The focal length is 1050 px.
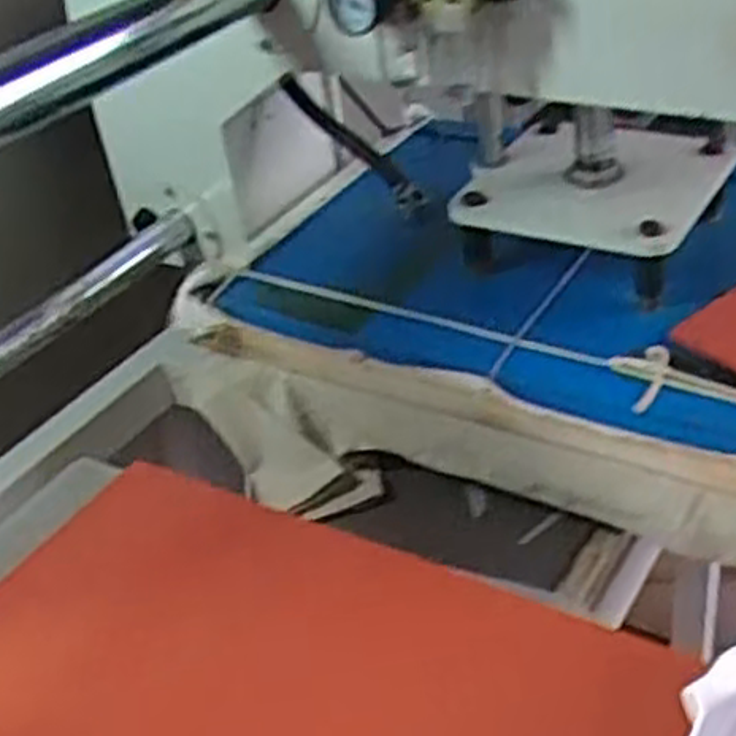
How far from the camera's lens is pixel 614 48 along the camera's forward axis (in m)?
0.736

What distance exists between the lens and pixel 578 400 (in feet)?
2.445

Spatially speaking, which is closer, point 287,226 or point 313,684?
point 313,684

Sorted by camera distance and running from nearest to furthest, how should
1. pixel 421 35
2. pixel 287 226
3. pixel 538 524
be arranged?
1. pixel 421 35
2. pixel 538 524
3. pixel 287 226

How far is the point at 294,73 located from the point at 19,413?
0.392 meters

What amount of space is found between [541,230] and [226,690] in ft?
1.397

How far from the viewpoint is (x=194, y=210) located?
1033mm

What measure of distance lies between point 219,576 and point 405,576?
4.97 inches

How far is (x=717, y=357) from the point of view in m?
0.749

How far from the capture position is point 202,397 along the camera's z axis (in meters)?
0.929

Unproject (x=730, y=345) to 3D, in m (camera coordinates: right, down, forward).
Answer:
(0.264, -0.017, 0.758)

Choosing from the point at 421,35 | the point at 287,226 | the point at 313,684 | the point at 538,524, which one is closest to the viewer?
the point at 313,684

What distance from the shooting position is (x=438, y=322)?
83.5cm

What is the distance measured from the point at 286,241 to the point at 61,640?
43.7cm

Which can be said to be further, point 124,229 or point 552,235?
point 124,229

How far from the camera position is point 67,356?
0.982m

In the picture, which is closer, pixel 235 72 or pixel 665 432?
pixel 665 432

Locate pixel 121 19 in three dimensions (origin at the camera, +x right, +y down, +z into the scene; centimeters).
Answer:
(-16.6, -23.4, 71.7)

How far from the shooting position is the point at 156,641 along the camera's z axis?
0.656 m

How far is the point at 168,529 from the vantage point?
72.5 centimetres

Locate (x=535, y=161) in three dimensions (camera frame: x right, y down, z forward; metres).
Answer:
(0.145, -0.179, 0.909)

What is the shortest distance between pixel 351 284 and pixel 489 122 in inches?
7.10

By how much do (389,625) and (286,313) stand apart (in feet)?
0.965
